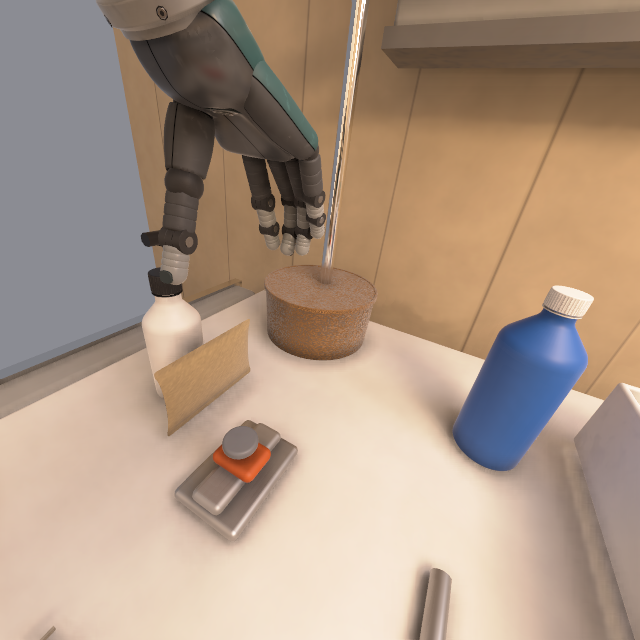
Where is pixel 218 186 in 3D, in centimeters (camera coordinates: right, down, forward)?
(-36.3, -47.8, 103.3)

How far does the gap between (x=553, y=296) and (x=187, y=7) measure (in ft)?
1.374

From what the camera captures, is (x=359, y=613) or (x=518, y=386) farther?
(x=518, y=386)

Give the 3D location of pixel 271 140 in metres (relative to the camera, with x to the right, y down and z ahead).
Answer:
(-0.030, -0.110, 0.178)

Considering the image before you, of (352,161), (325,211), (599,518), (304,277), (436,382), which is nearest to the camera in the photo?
(599,518)

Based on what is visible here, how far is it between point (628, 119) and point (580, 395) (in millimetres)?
541

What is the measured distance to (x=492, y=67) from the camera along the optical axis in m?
0.549

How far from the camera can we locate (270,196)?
0.255 m

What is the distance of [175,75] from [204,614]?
0.420 meters

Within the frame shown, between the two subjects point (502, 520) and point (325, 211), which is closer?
point (502, 520)

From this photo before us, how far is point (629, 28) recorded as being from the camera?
0.391m

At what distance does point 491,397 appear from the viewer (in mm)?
404

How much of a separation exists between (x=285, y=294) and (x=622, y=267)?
28.22 inches

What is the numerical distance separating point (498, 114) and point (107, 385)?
93.7 centimetres

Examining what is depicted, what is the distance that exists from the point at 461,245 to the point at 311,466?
25.11 inches

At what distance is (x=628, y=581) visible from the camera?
30.1 centimetres

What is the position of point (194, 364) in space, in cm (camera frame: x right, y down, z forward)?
(-17.8, 6.3, 41.1)

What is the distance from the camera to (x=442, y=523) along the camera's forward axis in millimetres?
369

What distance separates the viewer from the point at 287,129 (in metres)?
0.167

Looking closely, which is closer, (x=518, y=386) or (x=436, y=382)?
(x=518, y=386)

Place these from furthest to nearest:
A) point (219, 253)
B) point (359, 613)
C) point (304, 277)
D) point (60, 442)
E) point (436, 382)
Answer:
point (219, 253) > point (304, 277) > point (436, 382) > point (60, 442) > point (359, 613)

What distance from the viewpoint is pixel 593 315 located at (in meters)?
0.667

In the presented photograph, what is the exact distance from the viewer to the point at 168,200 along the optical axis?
17.8 centimetres
